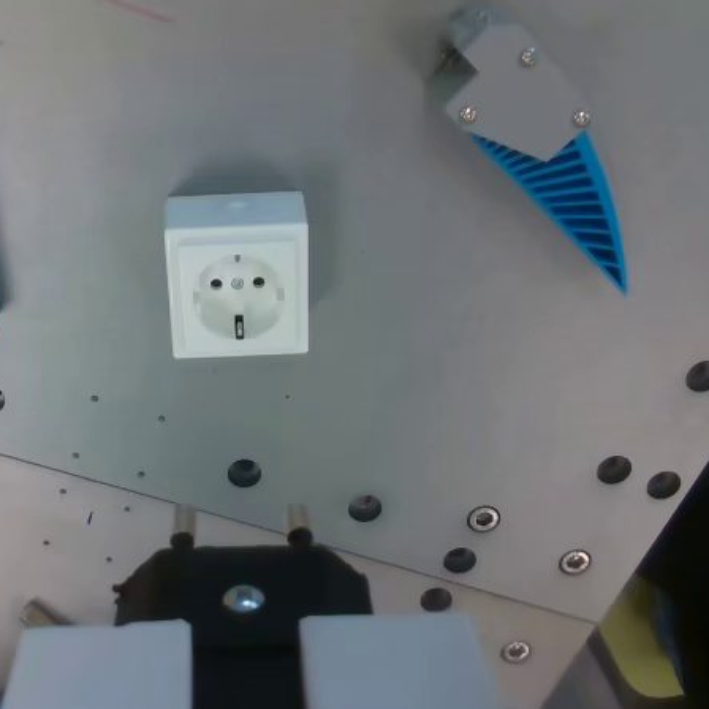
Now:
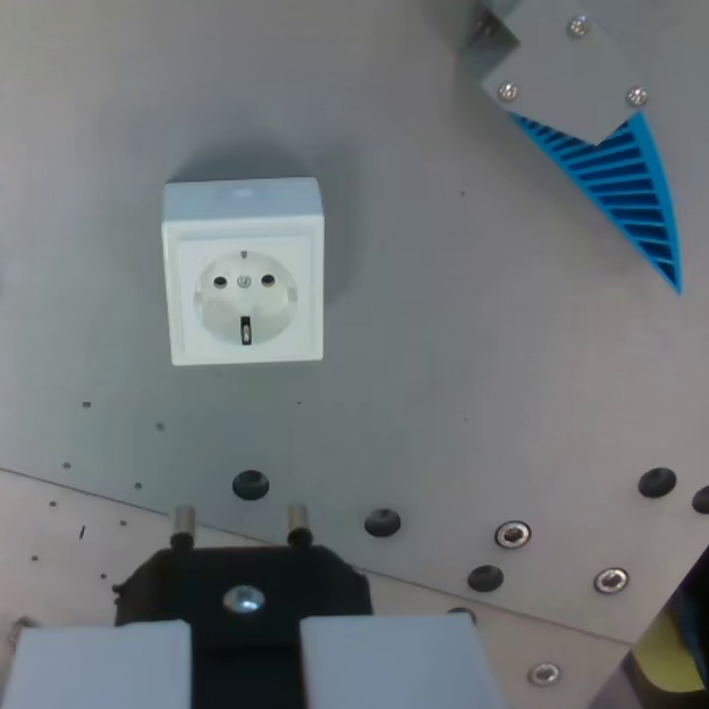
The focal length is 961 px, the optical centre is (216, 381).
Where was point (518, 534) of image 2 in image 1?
[488, 518]
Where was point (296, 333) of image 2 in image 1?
[284, 328]
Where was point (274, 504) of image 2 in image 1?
[266, 491]
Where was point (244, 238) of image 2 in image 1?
[237, 244]
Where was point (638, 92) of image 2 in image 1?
[582, 114]
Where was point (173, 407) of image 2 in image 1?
[173, 400]
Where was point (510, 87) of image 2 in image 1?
[469, 111]
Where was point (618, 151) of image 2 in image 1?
[566, 166]
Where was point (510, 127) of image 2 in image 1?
[471, 146]
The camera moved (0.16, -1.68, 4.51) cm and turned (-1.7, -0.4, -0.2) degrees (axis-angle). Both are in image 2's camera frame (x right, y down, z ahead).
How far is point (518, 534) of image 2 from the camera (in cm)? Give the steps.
In image 1: (488, 518)
Lens distortion: small
With the camera's turn undone = (488, 518) rotated by (1.7, 0.4, 0.2) degrees = (494, 490)
Disparity in y = 490 - 534 = -44 px
Pixels from centre = 490 - 381 = 109 px
Depth = (focal length * move down - pixels from centre * move ahead) / disparity = (961 * (-1.68) - 109 * 4.51) / (-44) = (-1614.48 - 491.59) / (-44) = -2106.07 / (-44) = 47.9 cm
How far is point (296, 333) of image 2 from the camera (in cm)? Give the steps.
In image 1: (284, 328)
Lens distortion: small
With the camera's turn undone = (284, 328) rotated by (1.7, 0.4, 0.2) degrees = (291, 300)
Disparity in y = 300 - 333 = -33 px
Pixels from centre = 300 - 381 = -81 px
Depth = (focal length * move down - pixels from centre * move ahead) / disparity = (961 * (-1.68) - (-81) * 4.51) / (-33) = (-1614.48 - (-365.31)) / (-33) = -1249.17 / (-33) = 37.9 cm
